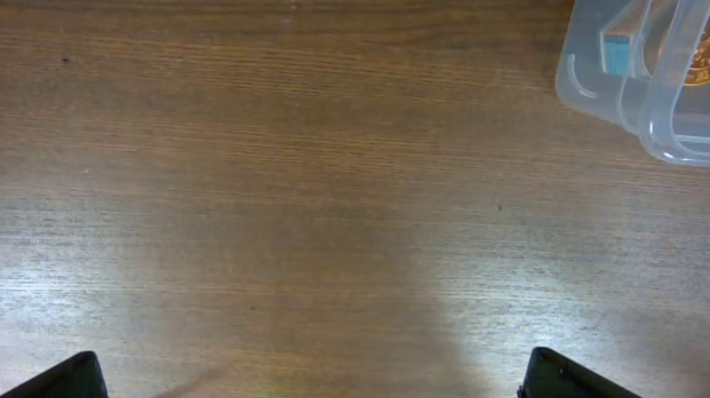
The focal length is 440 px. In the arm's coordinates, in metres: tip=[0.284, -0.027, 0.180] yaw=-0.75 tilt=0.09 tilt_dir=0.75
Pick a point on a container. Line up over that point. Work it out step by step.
Container: at (651, 71)
Going straight down, the gripper lands at: (316, 164)
Gap right in the picture ≈ 0.128 m
Gap up in the picture ≈ 0.061 m
Picture right, in the arm's axes = (cos(yaw), sin(yaw)) = (cos(-0.75), sin(-0.75)) = (0.732, -0.682)
Picture up, in the arm's axes = (-sin(yaw), cos(yaw)) = (0.682, 0.732)
Move = gap right * picture right + gap up * picture up = 0.128 * (0.732, -0.682) + 0.061 * (0.682, 0.732) = (0.135, -0.043) m
Target = tip + move = (0.284, -0.027) + (0.135, -0.043) = (0.419, -0.070) m
Length of the move = sqrt(0.135^2 + (-0.043)^2) = 0.142 m
Lined up before the move (within 0.02 m)? 0.142 >= 0.02, so no
